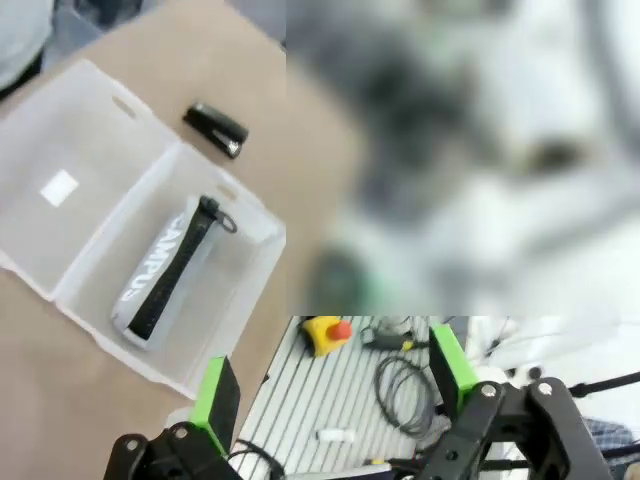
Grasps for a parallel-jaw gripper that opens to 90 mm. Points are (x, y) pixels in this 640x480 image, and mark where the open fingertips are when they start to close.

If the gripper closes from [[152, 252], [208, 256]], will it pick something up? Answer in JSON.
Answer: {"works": true}

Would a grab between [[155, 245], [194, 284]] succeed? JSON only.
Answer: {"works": true}

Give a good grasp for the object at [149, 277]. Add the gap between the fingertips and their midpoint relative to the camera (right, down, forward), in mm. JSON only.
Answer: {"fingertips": [[145, 244], [189, 283]], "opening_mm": 71, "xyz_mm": [-186, 23, 413]}

